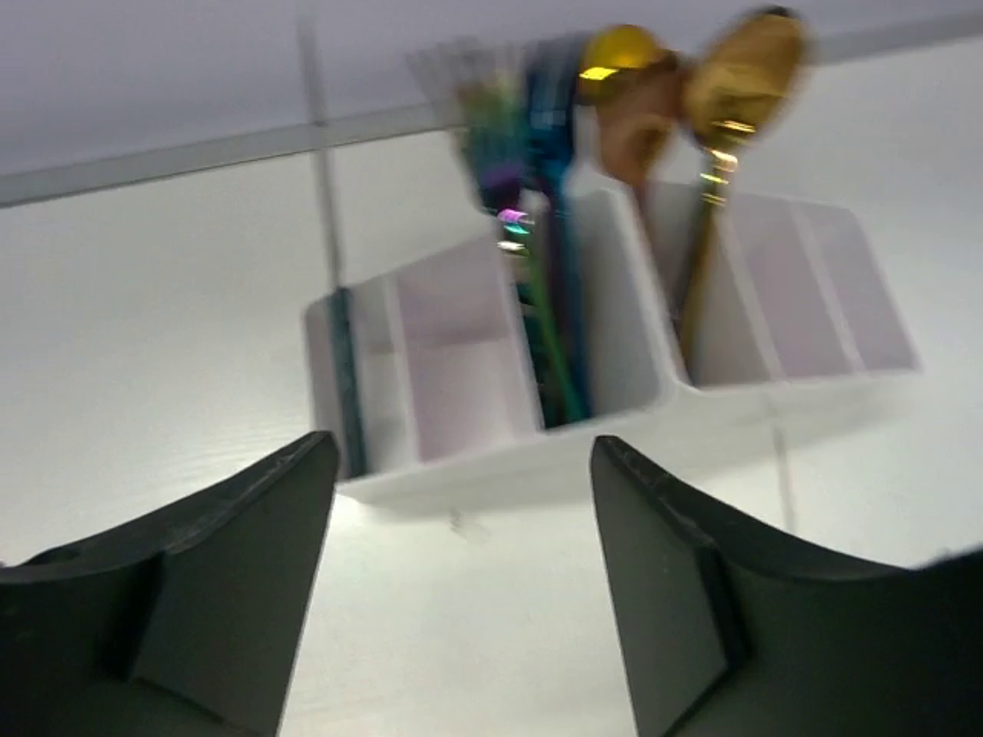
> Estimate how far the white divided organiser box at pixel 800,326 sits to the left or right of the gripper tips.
In the left-right direction, the white divided organiser box at pixel 800,326 is displaced from the claw by 170 millimeters right.
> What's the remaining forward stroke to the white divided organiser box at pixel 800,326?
The forward distance from the fingertips along the tool axis to the white divided organiser box at pixel 800,326 is 138 millimeters.
